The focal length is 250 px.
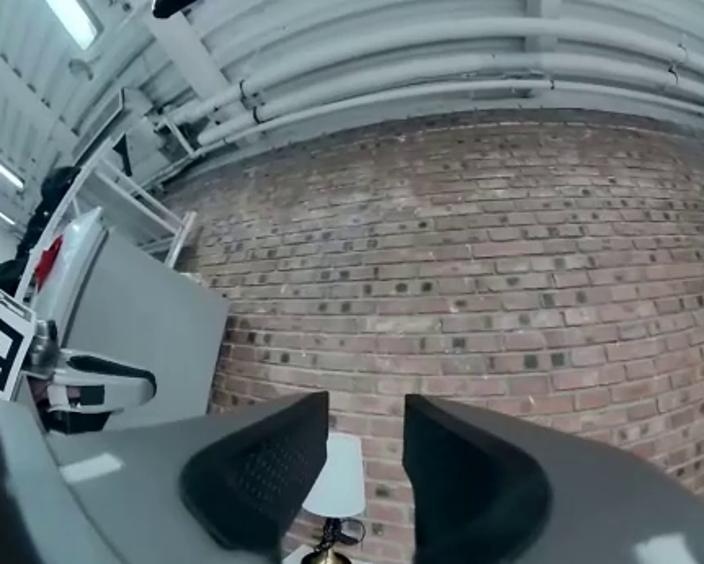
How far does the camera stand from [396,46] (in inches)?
30.43

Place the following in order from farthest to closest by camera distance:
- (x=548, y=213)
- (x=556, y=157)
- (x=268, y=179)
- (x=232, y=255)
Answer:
1. (x=268, y=179)
2. (x=232, y=255)
3. (x=556, y=157)
4. (x=548, y=213)

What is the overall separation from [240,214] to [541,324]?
4.410ft

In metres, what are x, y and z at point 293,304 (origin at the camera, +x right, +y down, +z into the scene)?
(-0.208, 0.081, 0.867)

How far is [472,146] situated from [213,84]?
154.3 cm

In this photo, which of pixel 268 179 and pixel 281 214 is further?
pixel 268 179

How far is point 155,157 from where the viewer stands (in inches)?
58.24

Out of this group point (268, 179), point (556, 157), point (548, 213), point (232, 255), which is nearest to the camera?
point (548, 213)

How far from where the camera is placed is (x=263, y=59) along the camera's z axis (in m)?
1.152

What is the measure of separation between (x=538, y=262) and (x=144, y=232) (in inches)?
74.02

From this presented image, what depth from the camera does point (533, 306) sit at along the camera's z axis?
1.972 ft

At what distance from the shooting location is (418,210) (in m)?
0.856

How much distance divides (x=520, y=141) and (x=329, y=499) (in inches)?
54.55

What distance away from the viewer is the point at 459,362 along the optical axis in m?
0.618

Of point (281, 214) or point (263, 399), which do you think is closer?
point (263, 399)

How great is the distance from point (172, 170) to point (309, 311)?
5.470 ft

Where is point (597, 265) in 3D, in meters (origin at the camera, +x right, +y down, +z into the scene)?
(0.756, -0.045, 0.566)

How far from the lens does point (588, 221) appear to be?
62.1cm

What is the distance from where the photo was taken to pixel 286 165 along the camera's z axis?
49.31 inches

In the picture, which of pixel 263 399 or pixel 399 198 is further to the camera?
pixel 399 198

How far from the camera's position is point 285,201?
1120 millimetres

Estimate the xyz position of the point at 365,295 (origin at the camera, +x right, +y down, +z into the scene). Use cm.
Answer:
(4.1, 4.2, 79.2)

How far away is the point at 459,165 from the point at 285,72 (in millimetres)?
896
